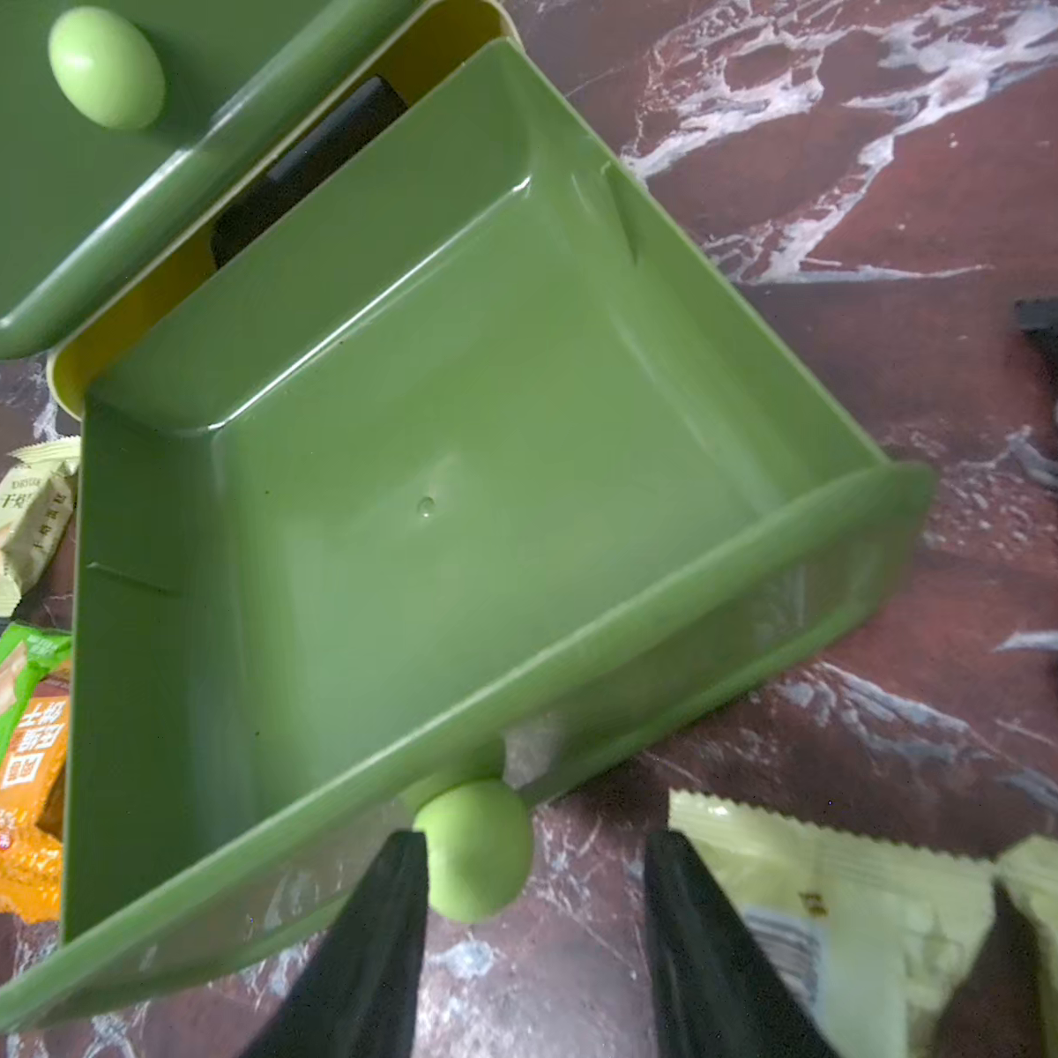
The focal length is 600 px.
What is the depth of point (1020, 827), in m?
0.112
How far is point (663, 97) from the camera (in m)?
0.234
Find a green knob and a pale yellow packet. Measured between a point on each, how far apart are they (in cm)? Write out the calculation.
Green knob: at (108, 68), depth ≈ 14.6 cm
Pale yellow packet: at (866, 916), depth ≈ 10.3 cm
Offset across the image ≈ 23.4 cm
Depth offset = 14.6 − 10.3 = 4.3 cm
Total distance = √(offset across the image² + depth offset²) = √(23.4² + 4.3²) = 23.8 cm
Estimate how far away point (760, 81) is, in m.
0.215
